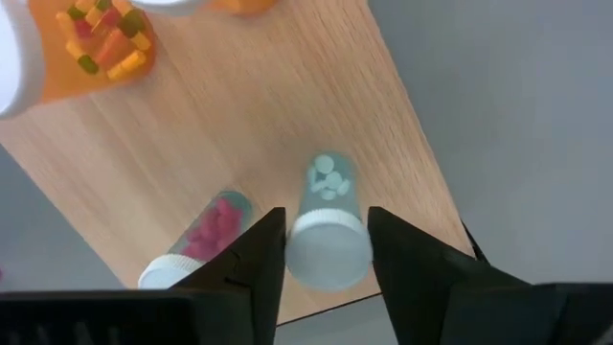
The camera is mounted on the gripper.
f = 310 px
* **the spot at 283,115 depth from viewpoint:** 14.3 centimetres
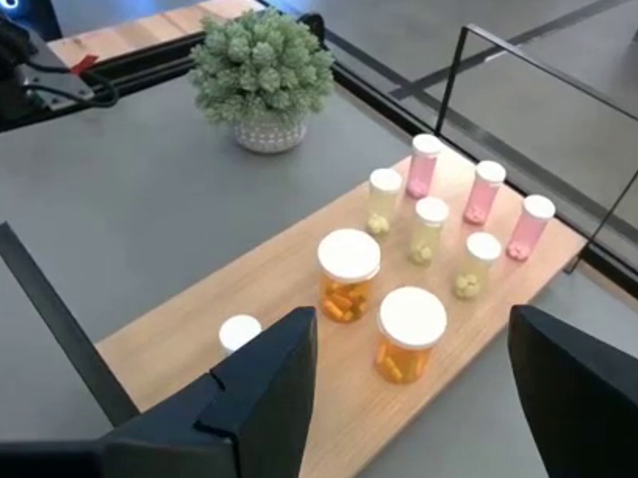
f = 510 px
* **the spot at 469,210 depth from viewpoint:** 47.1 centimetres
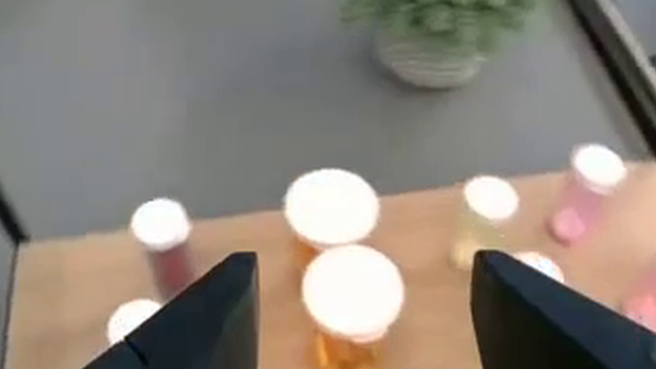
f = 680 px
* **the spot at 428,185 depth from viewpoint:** 48.0 centimetres
